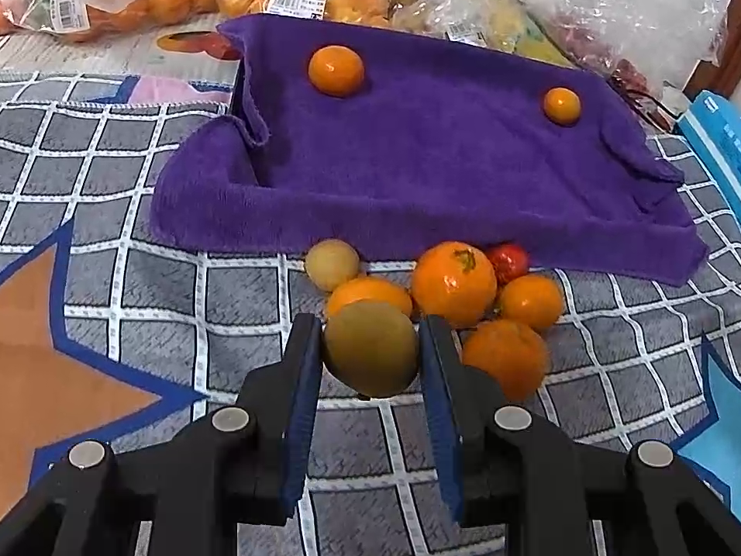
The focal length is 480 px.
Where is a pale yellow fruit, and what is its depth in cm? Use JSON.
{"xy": [332, 264], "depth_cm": 22.7}
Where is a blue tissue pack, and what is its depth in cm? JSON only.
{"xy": [737, 161], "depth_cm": 37.4}
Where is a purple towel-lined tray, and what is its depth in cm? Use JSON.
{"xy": [454, 165], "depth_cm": 32.7}
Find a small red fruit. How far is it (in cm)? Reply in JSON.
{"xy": [508, 262], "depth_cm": 25.4}
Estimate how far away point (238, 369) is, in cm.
19.8
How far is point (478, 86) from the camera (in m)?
0.405
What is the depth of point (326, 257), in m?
0.228
